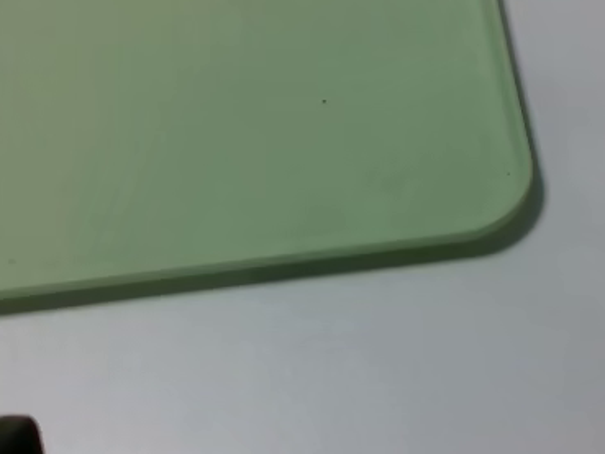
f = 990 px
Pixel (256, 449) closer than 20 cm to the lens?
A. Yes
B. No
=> B
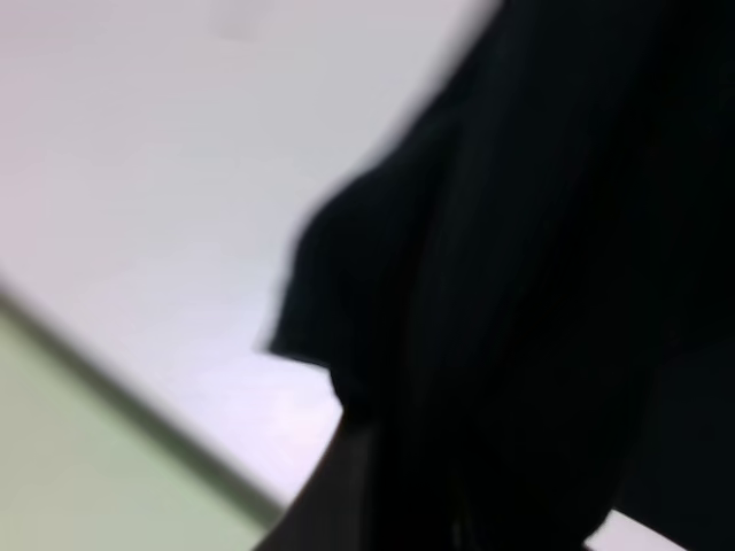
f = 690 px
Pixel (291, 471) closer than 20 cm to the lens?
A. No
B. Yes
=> A
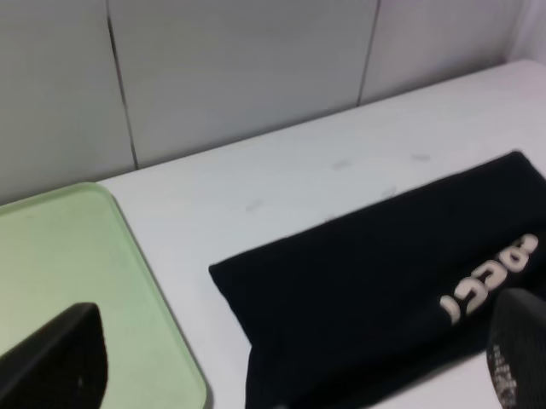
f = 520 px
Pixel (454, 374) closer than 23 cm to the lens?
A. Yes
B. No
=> A
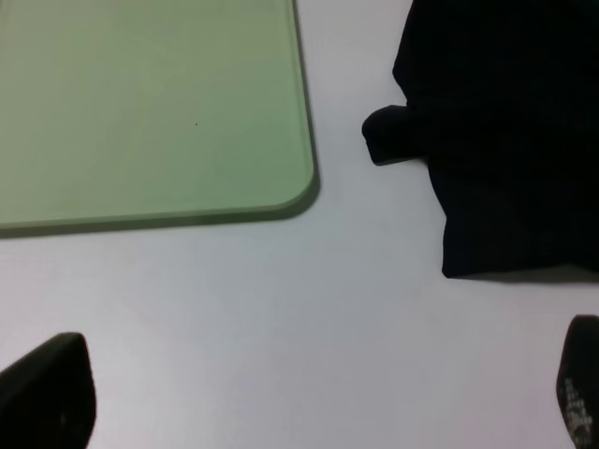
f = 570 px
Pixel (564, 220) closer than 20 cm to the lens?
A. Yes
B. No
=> B
